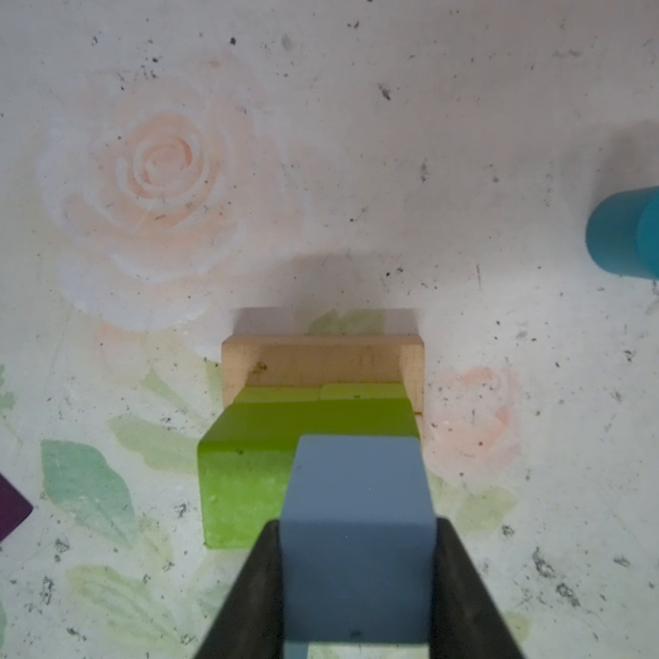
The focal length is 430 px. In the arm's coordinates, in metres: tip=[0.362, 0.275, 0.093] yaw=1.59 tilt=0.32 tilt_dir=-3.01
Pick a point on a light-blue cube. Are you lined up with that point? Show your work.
Light-blue cube: at (359, 522)
Where the gripper would land: (352, 545)
Error right in the picture ~ 0.002 m
Error up in the picture ~ 0.012 m
Picture right, in the arm's axes = (cos(yaw), sin(yaw)) = (cos(1.59), sin(1.59)) = (-0.019, 1.000)
Picture up, in the arm's axes = (-sin(yaw), cos(yaw)) = (-1.000, -0.019)
Move = error right * picture right + error up * picture up = 0.002 * (-0.019, 1.000) + 0.012 * (-1.000, -0.019) = (-0.012, 0.002) m
Goal = tip + move = (0.362, 0.275) + (-0.012, 0.002) = (0.350, 0.277) m
Distance to move = sqrt((-0.012)**2 + 0.002**2) = 0.012 m
Lined up (within 0.02 m)? 0.012 < 0.02, so yes
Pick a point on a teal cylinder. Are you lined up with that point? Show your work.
Teal cylinder: at (656, 231)
Where the gripper would land: (352, 545)
Error right in the picture ~ 0.094 m
Error up in the picture ~ 0.064 m
Picture right, in the arm's axes = (cos(yaw), sin(yaw)) = (cos(1.59), sin(1.59)) = (-0.019, 1.000)
Picture up, in the arm's axes = (-sin(yaw), cos(yaw)) = (-1.000, -0.019)
Move = error right * picture right + error up * picture up = 0.094 * (-0.019, 1.000) + 0.064 * (-1.000, -0.019) = (-0.066, 0.093) m
Goal = tip + move = (0.362, 0.275) + (-0.066, 0.093) = (0.296, 0.368) m
Distance to move = sqrt((-0.066)**2 + 0.093**2) = 0.114 m
Lined up (within 0.02 m)? 0.114 >= 0.02, so no
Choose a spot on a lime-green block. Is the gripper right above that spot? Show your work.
Lime-green block: at (257, 392)
Where the gripper would land: (352, 545)
Error right in the picture ~ -0.035 m
Error up in the picture ~ 0.012 m
Picture right, in the arm's axes = (cos(yaw), sin(yaw)) = (cos(1.59), sin(1.59)) = (-0.019, 1.000)
Picture up, in the arm's axes = (-sin(yaw), cos(yaw)) = (-1.000, -0.019)
Move = error right * picture right + error up * picture up = -0.035 * (-0.019, 1.000) + 0.012 * (-1.000, -0.019) = (-0.011, -0.035) m
Goal = tip + move = (0.362, 0.275) + (-0.011, -0.035) = (0.351, 0.240) m
Distance to move = sqrt((-0.011)**2 + (-0.035)**2) = 0.037 m
Lined up (within 0.02 m)? 0.037 >= 0.02, so no
